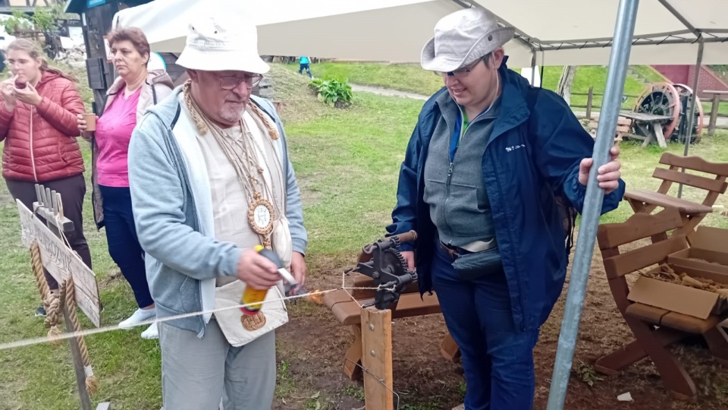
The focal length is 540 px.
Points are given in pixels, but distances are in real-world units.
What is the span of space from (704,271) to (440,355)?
1763 mm

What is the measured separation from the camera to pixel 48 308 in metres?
2.17

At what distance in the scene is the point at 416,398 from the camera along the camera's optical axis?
313 centimetres

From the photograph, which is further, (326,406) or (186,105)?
(326,406)

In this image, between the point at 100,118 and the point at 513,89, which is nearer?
the point at 513,89

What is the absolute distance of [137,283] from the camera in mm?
3719

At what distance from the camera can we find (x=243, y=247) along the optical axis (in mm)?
1839

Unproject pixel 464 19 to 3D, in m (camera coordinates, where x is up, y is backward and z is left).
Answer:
(0.68, -1.97, -0.37)

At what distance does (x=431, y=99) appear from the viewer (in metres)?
2.32

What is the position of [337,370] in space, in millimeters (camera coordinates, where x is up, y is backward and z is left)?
(-1054, -3438, 171)

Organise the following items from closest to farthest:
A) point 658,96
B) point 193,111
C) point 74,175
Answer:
point 193,111 → point 74,175 → point 658,96

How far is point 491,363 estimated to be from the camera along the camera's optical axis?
2393 mm

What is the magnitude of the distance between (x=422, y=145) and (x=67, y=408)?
2.51 meters

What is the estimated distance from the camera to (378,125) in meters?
13.5

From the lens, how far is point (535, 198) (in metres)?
2.05

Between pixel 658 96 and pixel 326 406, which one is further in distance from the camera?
pixel 658 96

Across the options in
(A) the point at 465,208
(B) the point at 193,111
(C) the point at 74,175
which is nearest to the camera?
(B) the point at 193,111

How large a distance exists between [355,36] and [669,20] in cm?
212

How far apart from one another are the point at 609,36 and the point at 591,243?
3.04 metres

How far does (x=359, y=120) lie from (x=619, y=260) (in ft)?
37.2

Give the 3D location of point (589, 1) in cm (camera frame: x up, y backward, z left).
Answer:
(120, -319, -133)

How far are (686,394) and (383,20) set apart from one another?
2844 millimetres

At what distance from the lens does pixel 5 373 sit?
3.44 m
